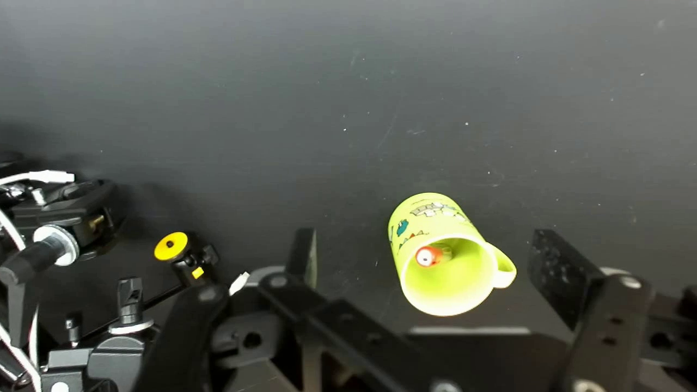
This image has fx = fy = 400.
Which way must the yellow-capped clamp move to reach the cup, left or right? Right.
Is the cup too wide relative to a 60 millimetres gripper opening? Yes.
